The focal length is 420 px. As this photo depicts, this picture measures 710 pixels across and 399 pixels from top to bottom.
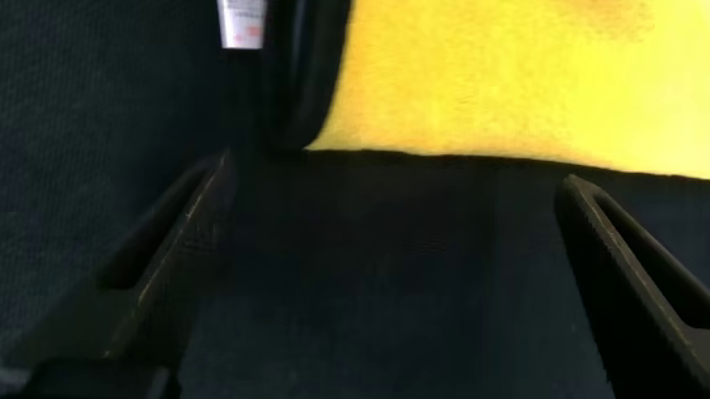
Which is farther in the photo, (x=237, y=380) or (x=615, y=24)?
(x=615, y=24)

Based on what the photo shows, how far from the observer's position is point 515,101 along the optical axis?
0.151 metres

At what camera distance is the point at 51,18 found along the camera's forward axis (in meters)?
0.107

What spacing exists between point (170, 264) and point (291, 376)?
0.074 metres

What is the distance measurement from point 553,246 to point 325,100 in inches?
4.96

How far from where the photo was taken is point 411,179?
0.155 metres

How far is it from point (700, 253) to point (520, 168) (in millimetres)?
129

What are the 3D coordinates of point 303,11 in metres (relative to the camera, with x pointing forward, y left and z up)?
(0.110, 0.014, 0.050)

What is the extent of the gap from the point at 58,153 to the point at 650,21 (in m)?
0.213

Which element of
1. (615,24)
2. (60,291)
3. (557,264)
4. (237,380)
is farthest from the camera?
(557,264)

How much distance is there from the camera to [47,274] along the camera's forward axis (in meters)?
0.113

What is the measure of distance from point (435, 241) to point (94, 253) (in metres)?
0.112

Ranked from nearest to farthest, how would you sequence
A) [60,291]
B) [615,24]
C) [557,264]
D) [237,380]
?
[60,291] < [237,380] < [615,24] < [557,264]

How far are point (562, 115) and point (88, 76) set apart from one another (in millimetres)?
157

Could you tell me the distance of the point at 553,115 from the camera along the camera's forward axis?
0.158 m

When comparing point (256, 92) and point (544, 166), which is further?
point (544, 166)

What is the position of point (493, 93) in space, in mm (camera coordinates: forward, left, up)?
(148, -48, 37)

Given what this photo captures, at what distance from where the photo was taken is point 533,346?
188 millimetres

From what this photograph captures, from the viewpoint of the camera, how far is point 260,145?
0.431 ft

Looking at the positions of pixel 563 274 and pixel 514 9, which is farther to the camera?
pixel 563 274

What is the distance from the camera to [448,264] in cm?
16.5

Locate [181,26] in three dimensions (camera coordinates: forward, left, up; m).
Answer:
(0.119, 0.049, 0.049)

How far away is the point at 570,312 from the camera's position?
0.195 metres
